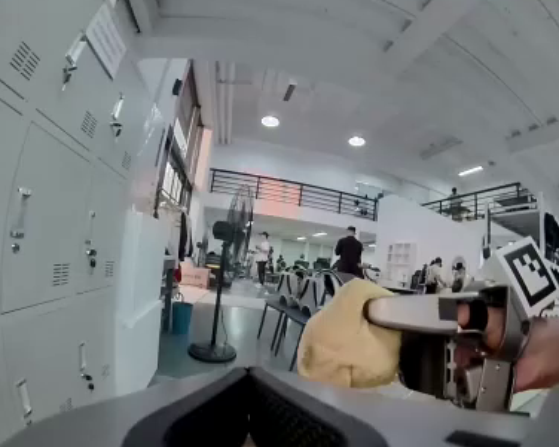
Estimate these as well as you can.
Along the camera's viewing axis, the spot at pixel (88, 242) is 57 centimetres out.
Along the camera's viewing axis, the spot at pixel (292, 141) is 637 centimetres out.
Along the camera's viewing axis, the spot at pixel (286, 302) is 227 centimetres out.
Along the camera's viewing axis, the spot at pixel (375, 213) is 648 centimetres out.
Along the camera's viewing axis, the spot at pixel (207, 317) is 264 centimetres out.
